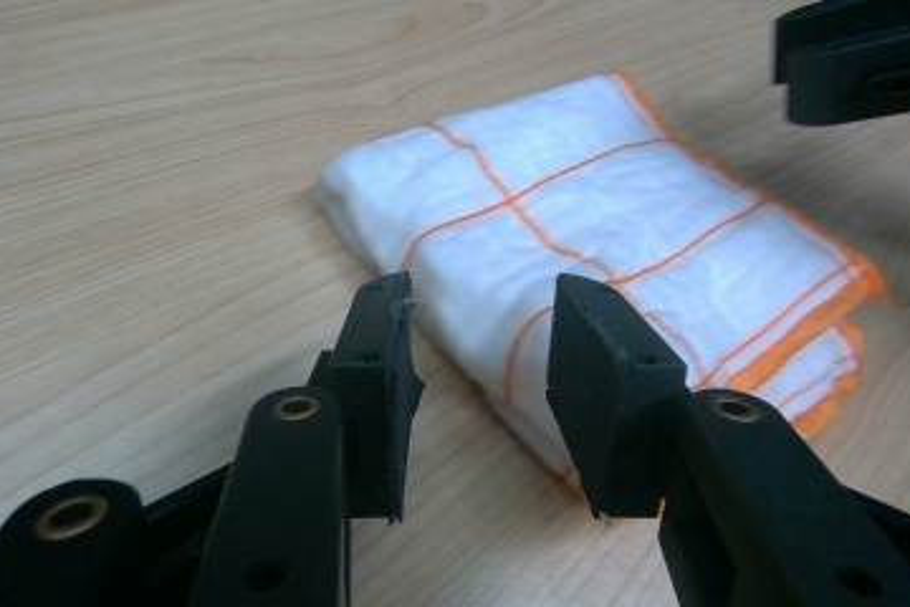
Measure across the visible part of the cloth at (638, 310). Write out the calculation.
True span: about 15.4 cm
Edges: (389, 137), (817, 435)
Apparent span = sqrt((817 - 389)^2 + (435 - 137)^2) = 522 px
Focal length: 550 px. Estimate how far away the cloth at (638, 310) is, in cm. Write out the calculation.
Distance from the camera = focal length * true span / apparent span = 550 * 15.4 / 522 = 16.2 cm
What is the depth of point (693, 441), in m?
0.07
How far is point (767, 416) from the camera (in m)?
0.07
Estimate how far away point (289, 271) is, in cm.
16.0
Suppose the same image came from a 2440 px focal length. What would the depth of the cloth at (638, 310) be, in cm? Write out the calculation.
Distance from the camera = focal length * true span / apparent span = 2440 * 15.4 / 522 = 72.0 cm
